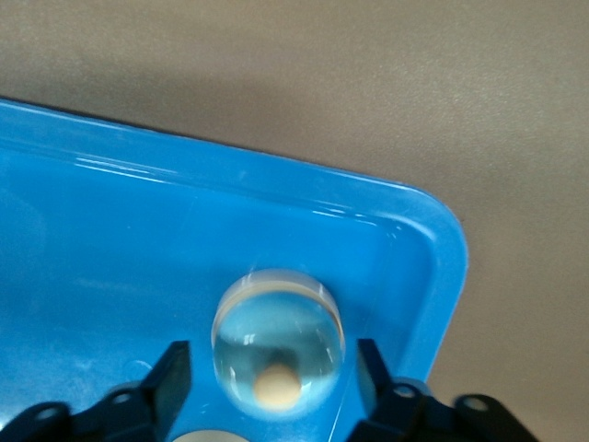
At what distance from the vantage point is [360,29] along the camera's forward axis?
145 millimetres

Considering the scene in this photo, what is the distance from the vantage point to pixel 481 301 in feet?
0.60

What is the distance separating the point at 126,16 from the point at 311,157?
94mm

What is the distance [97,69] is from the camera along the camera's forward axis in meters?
0.15

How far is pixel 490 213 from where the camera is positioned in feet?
0.56

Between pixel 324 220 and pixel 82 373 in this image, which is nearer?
pixel 324 220

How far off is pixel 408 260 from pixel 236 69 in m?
0.11

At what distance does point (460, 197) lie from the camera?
0.17 metres

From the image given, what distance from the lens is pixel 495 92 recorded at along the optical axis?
15.3cm

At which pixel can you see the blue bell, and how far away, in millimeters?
(278, 346), 148 millimeters

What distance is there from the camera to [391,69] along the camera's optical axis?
150 mm

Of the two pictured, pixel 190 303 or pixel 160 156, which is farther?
pixel 190 303

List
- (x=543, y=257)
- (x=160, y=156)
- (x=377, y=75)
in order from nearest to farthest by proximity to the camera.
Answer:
(x=160, y=156), (x=377, y=75), (x=543, y=257)

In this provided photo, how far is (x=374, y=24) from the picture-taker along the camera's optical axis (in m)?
0.14

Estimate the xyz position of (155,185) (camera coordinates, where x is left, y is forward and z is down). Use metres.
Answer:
(0.064, 0.162, -0.017)

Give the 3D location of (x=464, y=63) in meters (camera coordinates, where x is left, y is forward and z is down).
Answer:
(-0.071, 0.150, -0.067)

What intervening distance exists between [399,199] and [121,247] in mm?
131

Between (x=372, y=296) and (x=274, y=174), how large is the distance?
86 mm
